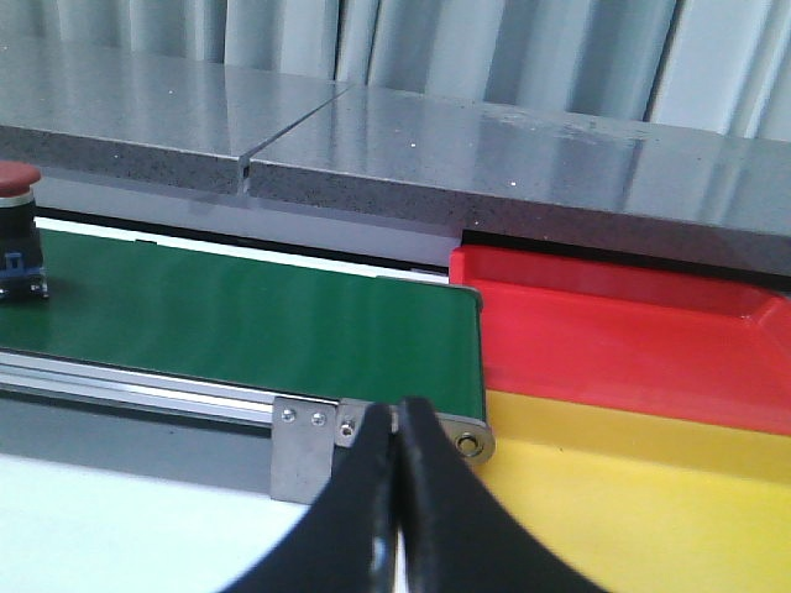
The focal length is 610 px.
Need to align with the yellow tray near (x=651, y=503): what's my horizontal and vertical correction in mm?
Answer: right: 149 mm; down: 178 mm
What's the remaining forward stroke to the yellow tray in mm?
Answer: 197 mm
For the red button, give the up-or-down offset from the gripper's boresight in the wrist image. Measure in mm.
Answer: up: 6 mm
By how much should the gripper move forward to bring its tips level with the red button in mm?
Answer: 231 mm
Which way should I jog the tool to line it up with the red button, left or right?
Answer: left
